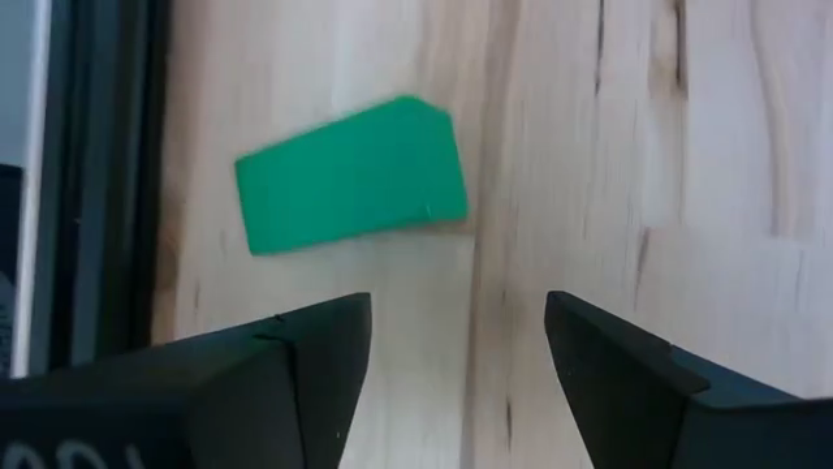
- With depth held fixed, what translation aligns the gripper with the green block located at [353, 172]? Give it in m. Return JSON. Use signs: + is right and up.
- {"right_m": -0.028, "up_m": 0.034}
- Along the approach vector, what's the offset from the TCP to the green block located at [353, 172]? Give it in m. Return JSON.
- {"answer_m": 0.011}
